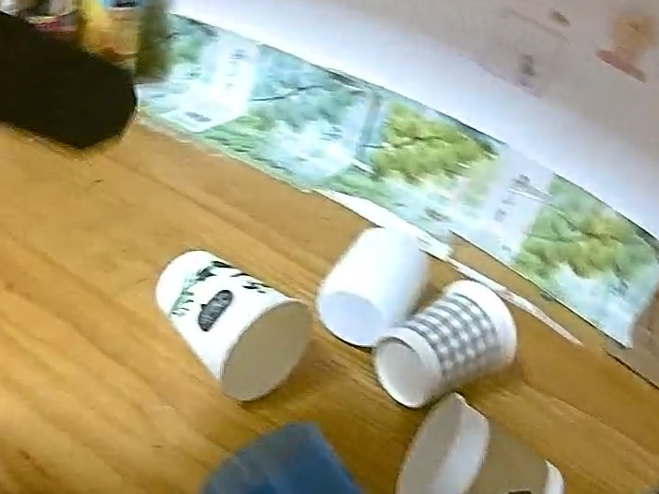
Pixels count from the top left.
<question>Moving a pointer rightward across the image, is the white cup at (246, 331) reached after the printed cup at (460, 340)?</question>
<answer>No.</answer>
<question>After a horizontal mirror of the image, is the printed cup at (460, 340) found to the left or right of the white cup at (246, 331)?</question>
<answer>Left.</answer>
